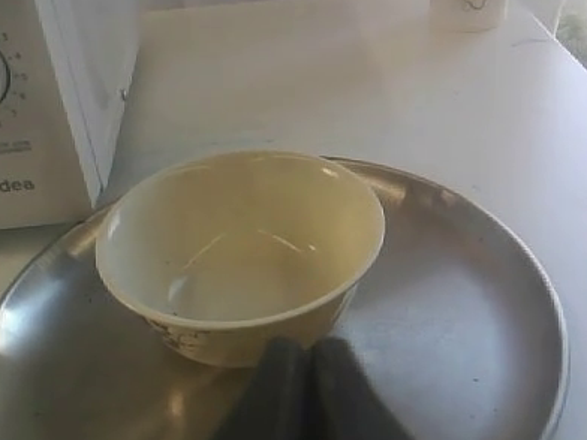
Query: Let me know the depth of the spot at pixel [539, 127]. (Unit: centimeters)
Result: Around 52.3 centimeters.
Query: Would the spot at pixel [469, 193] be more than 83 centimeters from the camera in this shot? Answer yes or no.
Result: No.
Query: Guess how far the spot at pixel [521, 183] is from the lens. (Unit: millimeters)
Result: Around 465 millimeters.
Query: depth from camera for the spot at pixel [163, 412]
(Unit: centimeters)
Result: Around 32.5 centimeters.
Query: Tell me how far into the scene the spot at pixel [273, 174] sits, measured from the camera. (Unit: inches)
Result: Around 15.8 inches.
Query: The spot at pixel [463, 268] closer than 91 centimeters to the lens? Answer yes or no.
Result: Yes.
